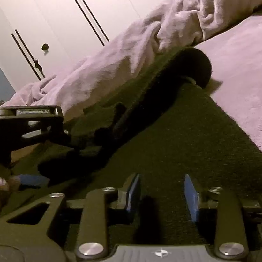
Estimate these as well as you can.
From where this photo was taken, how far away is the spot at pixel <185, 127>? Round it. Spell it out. Nineteen centimetres
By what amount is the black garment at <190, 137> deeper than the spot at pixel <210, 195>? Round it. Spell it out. Eight centimetres
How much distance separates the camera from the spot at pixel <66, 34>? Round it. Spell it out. Two hundred fifteen centimetres
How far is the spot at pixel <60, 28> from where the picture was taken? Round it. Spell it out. Two hundred thirteen centimetres
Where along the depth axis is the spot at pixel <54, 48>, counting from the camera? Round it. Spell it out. Two hundred twenty-three centimetres
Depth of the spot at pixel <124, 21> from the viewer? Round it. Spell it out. Two hundred two centimetres
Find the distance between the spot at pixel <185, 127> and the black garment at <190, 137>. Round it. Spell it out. Two centimetres
